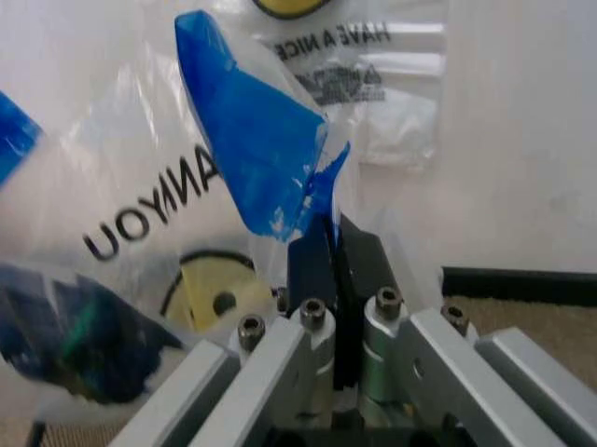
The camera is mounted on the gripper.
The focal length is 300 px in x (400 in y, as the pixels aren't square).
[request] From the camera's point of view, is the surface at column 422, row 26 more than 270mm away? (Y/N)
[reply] Y.
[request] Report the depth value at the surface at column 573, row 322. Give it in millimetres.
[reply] Approx. 479mm.
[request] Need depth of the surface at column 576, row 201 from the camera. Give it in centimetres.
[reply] Approx. 42.5cm.
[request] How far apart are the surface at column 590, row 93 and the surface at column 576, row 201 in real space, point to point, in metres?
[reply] Approx. 0.122m.
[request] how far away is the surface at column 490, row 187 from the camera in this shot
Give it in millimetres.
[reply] Approx. 442mm.
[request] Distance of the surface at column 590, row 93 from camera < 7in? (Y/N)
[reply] N.
